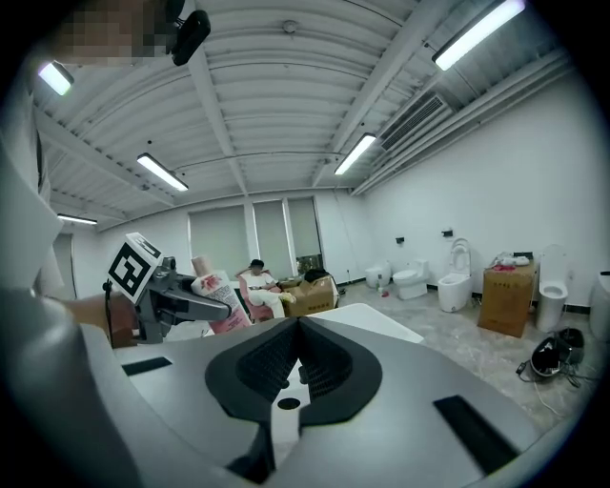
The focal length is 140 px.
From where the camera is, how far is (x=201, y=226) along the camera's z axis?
10.151 ft

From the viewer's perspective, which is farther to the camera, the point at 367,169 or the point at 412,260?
the point at 367,169

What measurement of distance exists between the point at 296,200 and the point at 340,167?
1554 millimetres

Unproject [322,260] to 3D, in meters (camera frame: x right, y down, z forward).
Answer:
(0.507, 0.392, 3.726)

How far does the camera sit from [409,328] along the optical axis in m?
1.429

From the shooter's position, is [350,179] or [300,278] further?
[350,179]

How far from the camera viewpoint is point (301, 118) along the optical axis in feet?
5.047

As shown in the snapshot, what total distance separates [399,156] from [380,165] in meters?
0.602

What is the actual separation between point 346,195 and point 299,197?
1.319 m

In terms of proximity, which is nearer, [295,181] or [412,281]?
[412,281]

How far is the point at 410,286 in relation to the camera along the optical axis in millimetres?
2165

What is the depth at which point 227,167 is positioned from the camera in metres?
2.254

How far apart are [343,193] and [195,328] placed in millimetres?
4635

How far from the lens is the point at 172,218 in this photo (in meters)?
2.840

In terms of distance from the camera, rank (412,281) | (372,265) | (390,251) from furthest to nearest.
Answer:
(372,265), (390,251), (412,281)

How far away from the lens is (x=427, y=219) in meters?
2.160

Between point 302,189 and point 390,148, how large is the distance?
2.236 metres

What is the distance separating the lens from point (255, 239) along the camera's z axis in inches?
132.02

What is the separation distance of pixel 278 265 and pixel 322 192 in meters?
2.238

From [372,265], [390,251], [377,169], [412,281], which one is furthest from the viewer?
[372,265]

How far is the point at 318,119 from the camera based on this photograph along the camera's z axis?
1584 mm

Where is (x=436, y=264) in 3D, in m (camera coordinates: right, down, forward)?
(2.454, 0.347, 2.092)

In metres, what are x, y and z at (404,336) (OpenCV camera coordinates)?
(0.642, 0.579, 0.710)
